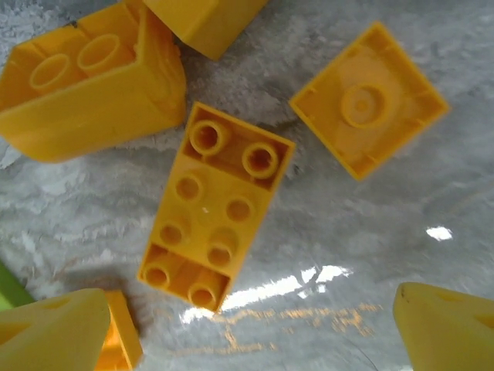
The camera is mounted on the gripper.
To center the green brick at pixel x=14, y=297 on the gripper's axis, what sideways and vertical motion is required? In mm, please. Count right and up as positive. [-102, -27]
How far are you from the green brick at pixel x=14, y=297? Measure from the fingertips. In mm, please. 109
